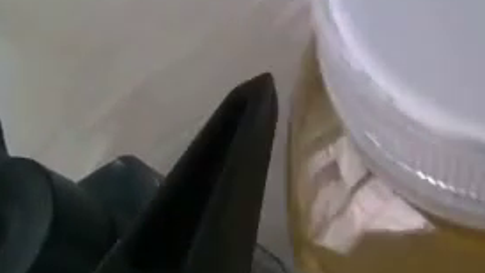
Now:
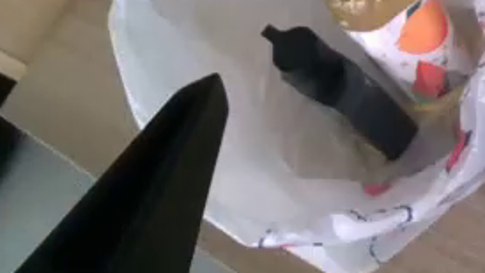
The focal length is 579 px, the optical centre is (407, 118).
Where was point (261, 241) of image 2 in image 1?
out of view
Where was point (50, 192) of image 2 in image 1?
out of view
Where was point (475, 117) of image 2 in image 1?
out of view
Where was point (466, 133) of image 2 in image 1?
out of view
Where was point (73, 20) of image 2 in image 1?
out of view
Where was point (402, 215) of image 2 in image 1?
out of view
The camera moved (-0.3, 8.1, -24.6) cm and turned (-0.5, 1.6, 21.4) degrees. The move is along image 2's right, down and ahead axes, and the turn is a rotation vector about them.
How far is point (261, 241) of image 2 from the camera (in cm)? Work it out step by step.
Same point in image 1: out of view, so can't triangulate
Estimated depth ~ 32.9 cm
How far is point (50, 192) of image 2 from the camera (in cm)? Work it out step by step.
Same point in image 1: out of view, so can't triangulate
Estimated depth ~ 153.2 cm
